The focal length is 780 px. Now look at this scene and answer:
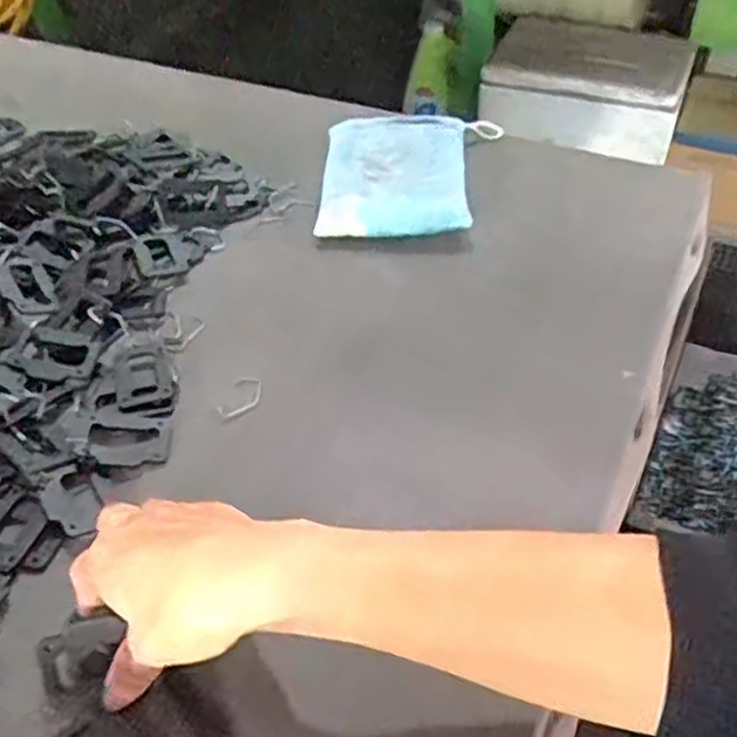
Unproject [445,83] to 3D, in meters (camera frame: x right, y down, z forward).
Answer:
(0.169, -0.621, 1.733)

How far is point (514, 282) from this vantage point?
0.596 meters

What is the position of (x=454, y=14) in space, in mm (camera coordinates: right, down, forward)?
(193, -796, 1792)

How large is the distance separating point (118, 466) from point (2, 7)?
202.4 centimetres

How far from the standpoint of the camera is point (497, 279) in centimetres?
59.5

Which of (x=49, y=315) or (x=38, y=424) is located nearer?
(x=38, y=424)

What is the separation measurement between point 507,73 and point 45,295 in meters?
1.264

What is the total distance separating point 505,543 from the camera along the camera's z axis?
0.976 feet

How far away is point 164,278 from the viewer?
1.915 feet

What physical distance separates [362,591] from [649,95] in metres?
1.517

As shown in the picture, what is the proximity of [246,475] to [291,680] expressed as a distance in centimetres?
19.0

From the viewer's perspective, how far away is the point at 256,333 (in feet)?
1.816

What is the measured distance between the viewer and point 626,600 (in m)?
0.274

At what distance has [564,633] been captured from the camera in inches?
10.96

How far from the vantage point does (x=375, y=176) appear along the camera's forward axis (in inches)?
25.28

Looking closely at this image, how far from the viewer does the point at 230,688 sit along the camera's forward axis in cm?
35.6

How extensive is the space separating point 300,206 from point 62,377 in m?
0.243

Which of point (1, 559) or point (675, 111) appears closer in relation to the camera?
point (1, 559)

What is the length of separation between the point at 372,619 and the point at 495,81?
1503mm

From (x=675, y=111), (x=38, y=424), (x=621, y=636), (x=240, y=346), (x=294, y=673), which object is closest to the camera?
(x=621, y=636)

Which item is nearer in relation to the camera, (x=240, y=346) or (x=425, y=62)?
(x=240, y=346)

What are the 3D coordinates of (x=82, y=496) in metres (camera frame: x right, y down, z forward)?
(-0.160, 0.072, 0.444)

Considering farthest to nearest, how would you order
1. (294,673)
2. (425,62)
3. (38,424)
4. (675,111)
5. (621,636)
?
1. (425,62)
2. (675,111)
3. (38,424)
4. (294,673)
5. (621,636)
